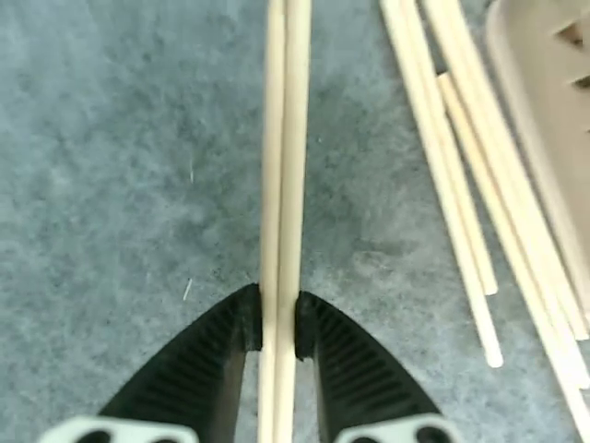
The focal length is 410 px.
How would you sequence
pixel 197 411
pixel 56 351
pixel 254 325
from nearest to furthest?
pixel 197 411 < pixel 254 325 < pixel 56 351

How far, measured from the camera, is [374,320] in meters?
0.15

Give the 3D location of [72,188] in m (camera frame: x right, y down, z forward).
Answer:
(-0.075, -0.011, 0.134)

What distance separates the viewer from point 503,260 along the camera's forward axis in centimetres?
15.5

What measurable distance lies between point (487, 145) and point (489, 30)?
4.1 centimetres

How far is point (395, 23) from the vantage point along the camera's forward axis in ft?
0.46

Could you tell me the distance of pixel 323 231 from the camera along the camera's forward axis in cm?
14.6

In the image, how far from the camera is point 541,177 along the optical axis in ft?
0.51

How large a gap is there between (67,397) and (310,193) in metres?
0.10

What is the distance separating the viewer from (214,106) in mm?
139

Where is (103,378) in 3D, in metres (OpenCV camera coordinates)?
(-0.067, 0.052, 0.139)

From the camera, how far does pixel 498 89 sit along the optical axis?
151 mm

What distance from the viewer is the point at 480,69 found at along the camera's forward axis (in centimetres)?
14.6

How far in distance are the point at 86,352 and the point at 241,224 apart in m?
0.07

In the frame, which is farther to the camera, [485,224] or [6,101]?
[485,224]

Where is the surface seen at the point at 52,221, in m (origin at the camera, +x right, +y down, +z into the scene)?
(-0.082, 0.000, 0.134)

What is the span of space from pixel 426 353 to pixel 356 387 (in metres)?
0.07

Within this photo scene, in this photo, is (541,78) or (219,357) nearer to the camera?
(219,357)

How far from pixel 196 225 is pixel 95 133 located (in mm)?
43

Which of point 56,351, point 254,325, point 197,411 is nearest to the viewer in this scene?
point 197,411

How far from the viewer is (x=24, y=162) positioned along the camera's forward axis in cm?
13.2

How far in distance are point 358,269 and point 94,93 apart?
4.13 inches

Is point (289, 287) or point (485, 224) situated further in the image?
point (485, 224)
